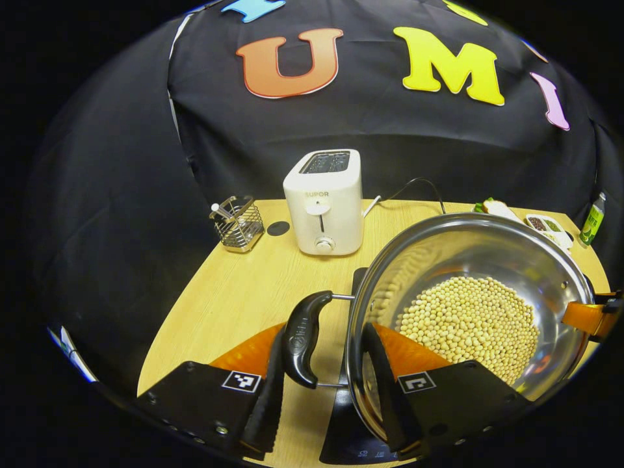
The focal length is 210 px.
How far apart, point to point, are the white toaster at (x=324, y=201) and the pot at (x=474, y=312)? Report lengths in inches.
Answer:
9.6
Is the pot at (x=474, y=312) located more distant from the camera compared to the white toaster at (x=324, y=201)? True or false?
Answer:
false
between the point at (x=411, y=301) and the point at (x=232, y=151) which is further from camera
Answer:
point at (x=232, y=151)
The point at (x=184, y=285) is how far from the camera? Report lengths in inches.
Answer:
24.6
Depth estimate for the point at (x=322, y=280), please. Report lengths in inches.
Answer:
12.6
Measure how far the point at (x=184, y=285) and the point at (x=322, y=280) are from each other. Report lengths in inches.
Answer:
22.8
Is the point at (x=457, y=118) nearer the camera than the point at (x=294, y=208) is? True or false?
Answer:
false
